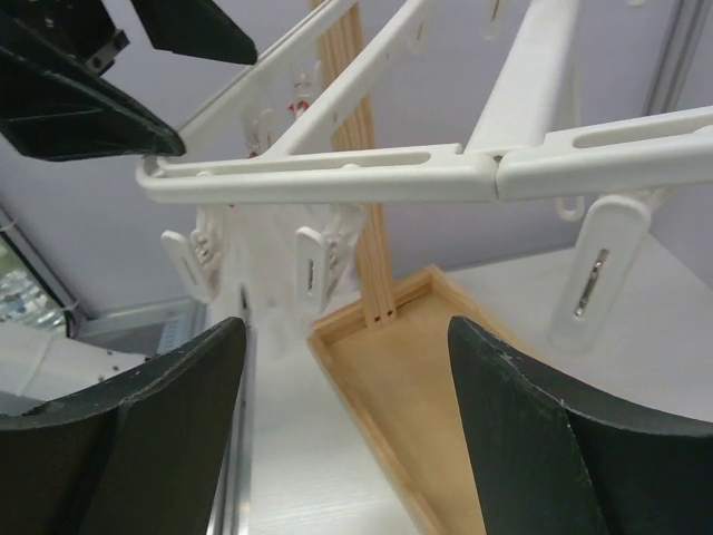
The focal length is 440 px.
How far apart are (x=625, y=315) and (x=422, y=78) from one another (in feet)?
1.49

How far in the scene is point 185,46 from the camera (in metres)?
0.26

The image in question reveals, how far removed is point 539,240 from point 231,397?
0.79 m

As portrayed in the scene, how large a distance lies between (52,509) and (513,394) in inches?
3.19

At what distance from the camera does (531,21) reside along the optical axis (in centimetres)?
21.1

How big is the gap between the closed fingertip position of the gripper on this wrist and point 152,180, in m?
0.12

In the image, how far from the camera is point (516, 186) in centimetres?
12.6

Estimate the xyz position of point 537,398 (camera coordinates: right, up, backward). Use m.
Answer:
(0.034, -0.024, -0.081)

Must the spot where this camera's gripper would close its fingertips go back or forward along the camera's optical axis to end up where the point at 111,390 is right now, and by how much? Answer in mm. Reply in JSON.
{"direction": "back", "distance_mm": 65}

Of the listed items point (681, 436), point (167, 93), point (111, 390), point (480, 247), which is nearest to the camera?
point (681, 436)

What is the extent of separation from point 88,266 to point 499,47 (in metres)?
0.73

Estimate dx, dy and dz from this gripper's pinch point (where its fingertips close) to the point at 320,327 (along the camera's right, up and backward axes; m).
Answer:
(-0.049, -0.062, -0.494)

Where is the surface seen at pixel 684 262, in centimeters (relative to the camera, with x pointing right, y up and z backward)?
(52.5, 1.4, -69.0)

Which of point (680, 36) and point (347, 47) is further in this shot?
point (680, 36)

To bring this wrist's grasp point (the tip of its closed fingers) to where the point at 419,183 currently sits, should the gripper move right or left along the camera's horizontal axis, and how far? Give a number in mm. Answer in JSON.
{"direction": "right", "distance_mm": 24}

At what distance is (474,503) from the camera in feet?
1.56

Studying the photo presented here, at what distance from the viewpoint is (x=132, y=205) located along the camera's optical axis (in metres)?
0.67

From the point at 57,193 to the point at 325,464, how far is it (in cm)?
54.6

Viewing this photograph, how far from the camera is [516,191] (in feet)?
0.42

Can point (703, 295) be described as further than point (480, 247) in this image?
No

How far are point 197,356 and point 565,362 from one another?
597 millimetres

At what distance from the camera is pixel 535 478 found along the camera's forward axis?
8.0 cm

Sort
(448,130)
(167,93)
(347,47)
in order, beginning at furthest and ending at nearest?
(448,130) > (167,93) > (347,47)

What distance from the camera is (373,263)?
0.59 metres

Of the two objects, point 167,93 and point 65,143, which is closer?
point 65,143

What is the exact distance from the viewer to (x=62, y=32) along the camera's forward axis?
22.7 cm

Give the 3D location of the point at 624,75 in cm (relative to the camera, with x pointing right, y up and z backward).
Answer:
(39.7, 29.0, -63.8)
